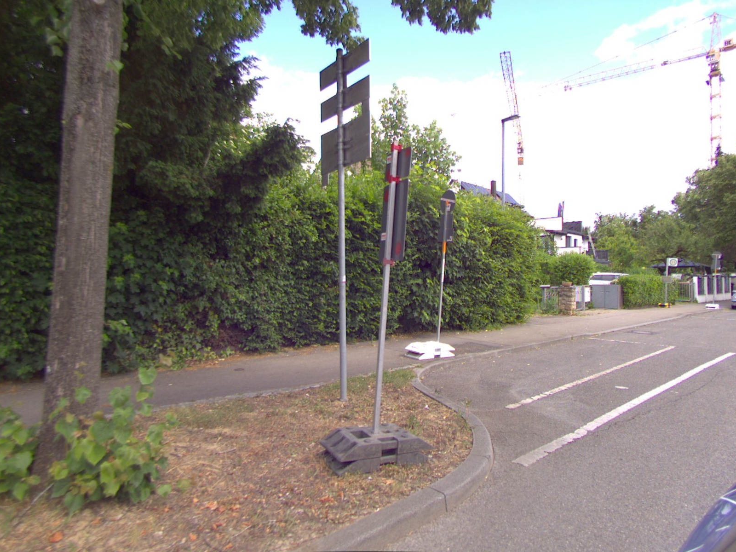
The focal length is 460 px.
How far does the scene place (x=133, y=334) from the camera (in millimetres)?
6603

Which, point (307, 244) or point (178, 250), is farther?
point (307, 244)

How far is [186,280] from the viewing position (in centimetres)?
698

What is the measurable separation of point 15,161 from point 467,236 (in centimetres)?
883

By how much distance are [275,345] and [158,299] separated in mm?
2383

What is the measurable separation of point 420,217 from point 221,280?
4592 millimetres

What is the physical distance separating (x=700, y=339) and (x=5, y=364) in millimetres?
13996

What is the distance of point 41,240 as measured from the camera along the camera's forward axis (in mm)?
5677

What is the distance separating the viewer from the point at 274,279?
8.20 metres

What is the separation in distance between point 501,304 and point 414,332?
141 inches

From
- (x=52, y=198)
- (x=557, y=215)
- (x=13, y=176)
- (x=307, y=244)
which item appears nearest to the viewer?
(x=52, y=198)

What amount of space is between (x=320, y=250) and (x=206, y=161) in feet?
8.31

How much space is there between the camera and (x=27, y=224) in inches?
222

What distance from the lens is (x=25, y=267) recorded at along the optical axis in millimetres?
5554

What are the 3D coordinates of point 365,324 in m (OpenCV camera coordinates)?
(-0.05, 0.99, 9.60)

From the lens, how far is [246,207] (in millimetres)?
7052

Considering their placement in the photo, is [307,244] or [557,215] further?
[557,215]

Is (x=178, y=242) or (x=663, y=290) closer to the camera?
(x=178, y=242)

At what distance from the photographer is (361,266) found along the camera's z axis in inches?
369

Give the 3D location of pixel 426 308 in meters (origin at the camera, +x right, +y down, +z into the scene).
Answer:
(1.33, 0.72, 10.45)

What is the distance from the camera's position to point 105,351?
658cm

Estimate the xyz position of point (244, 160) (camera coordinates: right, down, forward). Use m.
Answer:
(-1.75, -1.57, 6.44)

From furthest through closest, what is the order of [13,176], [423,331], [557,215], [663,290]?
[557,215]
[663,290]
[423,331]
[13,176]
